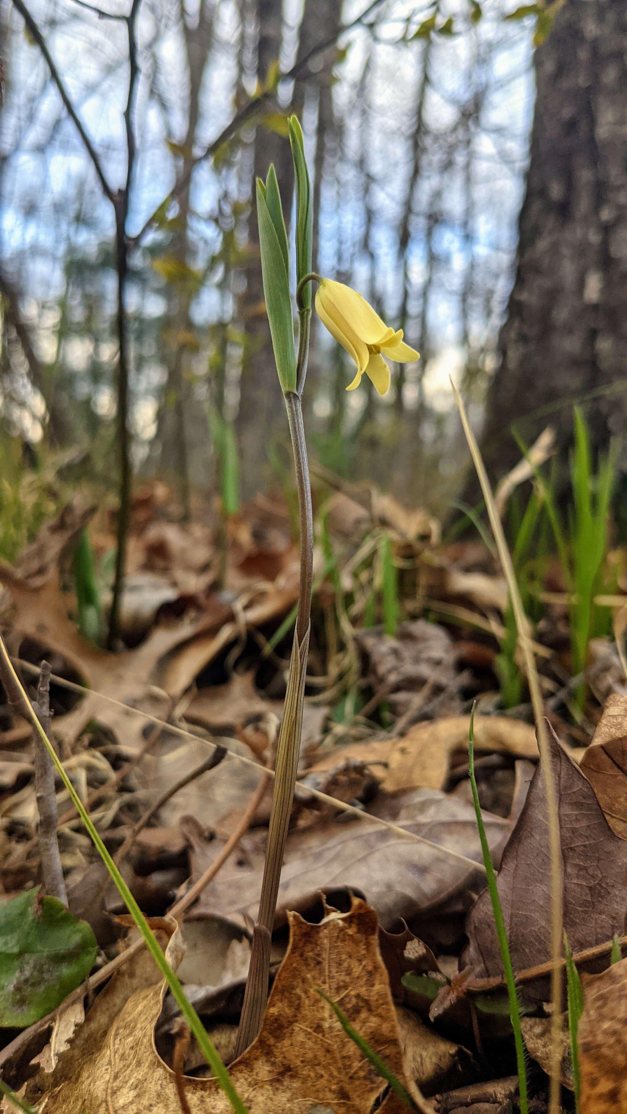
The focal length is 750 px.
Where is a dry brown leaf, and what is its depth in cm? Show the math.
Pixel: (357, 861)
Edges: (201, 895), (507, 832)
Size in the image = √((507 - 201)² + (895 - 832)²) = 312 px
Physical size ≈ 7.2 cm
Distance from the camera = focal length · physical size / size in the image = 750 · 7.2 / 312 = 17.3 cm
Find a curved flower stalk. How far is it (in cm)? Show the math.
Pixel: (289, 370)
Edges: (235, 1052), (296, 123)
Size in the image = √((296 - 235)² + (1052 - 123)²) = 931 px
Physical size ≈ 15.7 cm
Distance from the camera = focal length · physical size / size in the image = 750 · 15.7 / 931 = 12.6 cm
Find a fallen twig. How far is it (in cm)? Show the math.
Pixel: (46, 798)
Edges: (41, 662), (52, 896)
Size in the image = √((52 - 41)² + (896 - 662)²) = 234 px
Physical size ≈ 4.6 cm
Distance from the camera = focal length · physical size / size in the image = 750 · 4.6 / 234 = 14.7 cm
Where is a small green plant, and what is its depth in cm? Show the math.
Pixel: (581, 540)
Edges: (577, 407), (581, 705)
Size in the image = √((581 - 577)² + (705 - 407)²) = 298 px
Physical size ≈ 10.5 cm
Distance from the camera = focal length · physical size / size in the image = 750 · 10.5 / 298 = 26.4 cm
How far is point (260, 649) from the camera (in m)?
0.328
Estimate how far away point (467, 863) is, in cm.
16.6
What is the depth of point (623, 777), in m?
0.147
